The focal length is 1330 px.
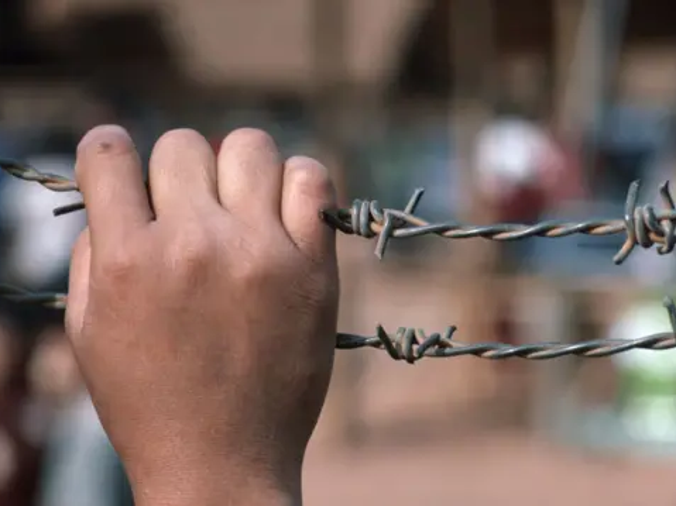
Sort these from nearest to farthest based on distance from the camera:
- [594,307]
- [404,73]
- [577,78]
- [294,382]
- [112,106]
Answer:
[294,382], [112,106], [594,307], [577,78], [404,73]

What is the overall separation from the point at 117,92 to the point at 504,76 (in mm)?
3783

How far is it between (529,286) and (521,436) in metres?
1.07

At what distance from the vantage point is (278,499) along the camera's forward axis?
1.28 m

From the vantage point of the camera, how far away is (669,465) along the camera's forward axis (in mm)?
6643

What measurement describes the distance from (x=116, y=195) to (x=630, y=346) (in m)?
0.56

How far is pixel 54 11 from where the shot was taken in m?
7.77

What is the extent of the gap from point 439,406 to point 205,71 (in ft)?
7.96

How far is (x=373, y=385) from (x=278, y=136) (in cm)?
460

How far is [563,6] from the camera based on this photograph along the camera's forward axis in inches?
322

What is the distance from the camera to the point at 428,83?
11076 mm

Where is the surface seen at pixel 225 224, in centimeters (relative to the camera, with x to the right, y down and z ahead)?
(-11, -3, 128)

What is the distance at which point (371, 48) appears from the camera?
7.46m

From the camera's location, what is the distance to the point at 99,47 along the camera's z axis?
8232mm

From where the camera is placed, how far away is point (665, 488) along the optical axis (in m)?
6.21

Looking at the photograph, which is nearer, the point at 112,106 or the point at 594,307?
the point at 112,106

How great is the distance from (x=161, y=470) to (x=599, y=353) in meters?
0.52

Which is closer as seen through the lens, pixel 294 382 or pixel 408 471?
pixel 294 382

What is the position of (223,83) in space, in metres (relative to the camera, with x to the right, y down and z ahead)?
(-0.70, -1.04, 8.17)

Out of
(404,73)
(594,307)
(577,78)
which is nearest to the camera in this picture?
(594,307)

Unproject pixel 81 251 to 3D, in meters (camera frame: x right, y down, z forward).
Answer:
(-0.26, 0.00, 1.36)

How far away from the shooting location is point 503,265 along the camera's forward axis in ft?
26.6

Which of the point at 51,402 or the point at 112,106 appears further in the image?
the point at 112,106
